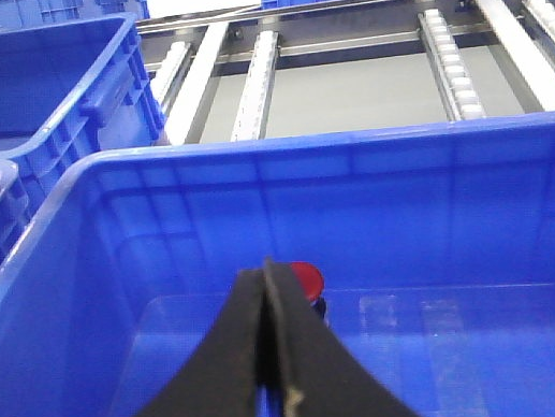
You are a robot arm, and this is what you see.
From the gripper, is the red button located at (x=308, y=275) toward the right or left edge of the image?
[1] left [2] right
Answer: [2] right
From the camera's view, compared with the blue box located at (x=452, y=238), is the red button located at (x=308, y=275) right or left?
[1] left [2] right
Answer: [1] left
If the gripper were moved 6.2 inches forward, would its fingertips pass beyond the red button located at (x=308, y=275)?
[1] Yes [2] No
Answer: [2] No
